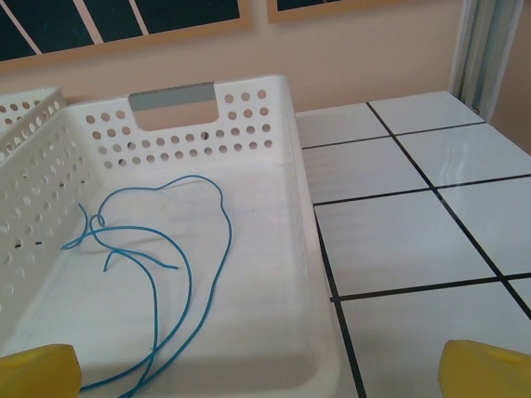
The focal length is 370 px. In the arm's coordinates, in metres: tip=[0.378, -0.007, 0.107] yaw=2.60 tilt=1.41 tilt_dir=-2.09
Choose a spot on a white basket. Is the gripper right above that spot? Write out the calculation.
White basket: pixel (258, 371)
Where the gripper would land: (266, 393)
Offset right in the picture: about -0.013 m
Offset up in the picture: about 0.058 m
Picture right, in the arm's axes = (cos(yaw), sin(yaw)) = (cos(2.60), sin(2.60)) = (-0.857, 0.516)
Picture up, in the arm's axes = (-sin(yaw), cos(yaw)) = (-0.516, -0.857)
Move = offset right * picture right + offset up * picture up = -0.013 * (-0.857, 0.516) + 0.058 * (-0.516, -0.857) = (-0.019, -0.056) m
Target = tip + move = (0.378, -0.007) + (-0.019, -0.056) = (0.359, -0.063) m
Distance to move = sqrt((-0.019)^2 + (-0.056)^2) = 0.059 m
Lined up (within 0.02 m)? 0.059 >= 0.02, so no
